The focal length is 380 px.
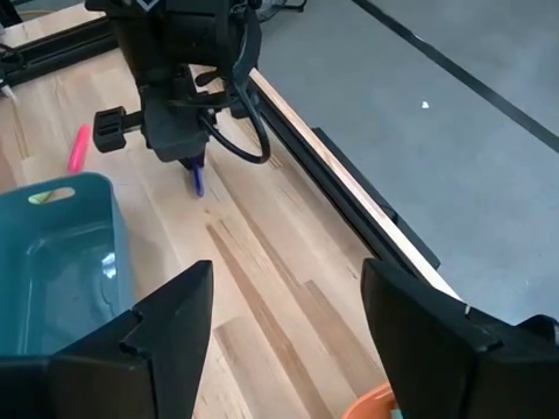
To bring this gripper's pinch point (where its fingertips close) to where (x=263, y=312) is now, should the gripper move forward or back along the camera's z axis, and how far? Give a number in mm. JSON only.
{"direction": "forward", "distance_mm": 270}

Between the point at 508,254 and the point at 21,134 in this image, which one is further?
the point at 508,254

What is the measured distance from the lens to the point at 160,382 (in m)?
0.06

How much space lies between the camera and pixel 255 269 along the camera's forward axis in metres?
0.41

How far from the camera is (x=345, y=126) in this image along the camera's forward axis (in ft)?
5.58

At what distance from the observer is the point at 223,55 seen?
1.017 ft

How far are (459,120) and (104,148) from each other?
1.68 m

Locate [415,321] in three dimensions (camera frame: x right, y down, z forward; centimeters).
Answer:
(2.7, 2.3, 7.8)

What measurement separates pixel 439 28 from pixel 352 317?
2195 mm

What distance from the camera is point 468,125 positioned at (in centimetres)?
169.4

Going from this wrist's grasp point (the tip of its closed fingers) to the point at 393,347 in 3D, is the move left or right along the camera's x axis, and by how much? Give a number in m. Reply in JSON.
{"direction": "right", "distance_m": 0.022}

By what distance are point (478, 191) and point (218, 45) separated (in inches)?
56.96

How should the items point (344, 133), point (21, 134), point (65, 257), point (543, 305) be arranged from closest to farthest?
point (65, 257) < point (21, 134) < point (543, 305) < point (344, 133)

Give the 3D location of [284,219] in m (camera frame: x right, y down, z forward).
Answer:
(0.005, 0.011, 0.439)

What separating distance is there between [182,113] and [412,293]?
1.052ft

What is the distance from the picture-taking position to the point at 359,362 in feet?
1.16

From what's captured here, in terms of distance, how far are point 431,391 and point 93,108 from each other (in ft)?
1.97

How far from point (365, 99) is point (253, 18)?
1.56m

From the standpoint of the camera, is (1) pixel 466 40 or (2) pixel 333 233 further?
(1) pixel 466 40

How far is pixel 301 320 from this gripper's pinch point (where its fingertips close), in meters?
0.28

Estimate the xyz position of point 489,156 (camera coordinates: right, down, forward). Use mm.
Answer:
(861, -218, 1595)

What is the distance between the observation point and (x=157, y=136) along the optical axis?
0.35m

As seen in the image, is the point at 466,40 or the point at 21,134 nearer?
the point at 21,134

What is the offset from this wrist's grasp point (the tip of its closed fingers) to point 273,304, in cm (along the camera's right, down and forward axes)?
(-1.1, 7.8, 27.5)

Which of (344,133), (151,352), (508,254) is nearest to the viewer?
(151,352)

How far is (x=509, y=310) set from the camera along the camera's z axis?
123.7cm

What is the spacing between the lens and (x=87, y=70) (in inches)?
23.74
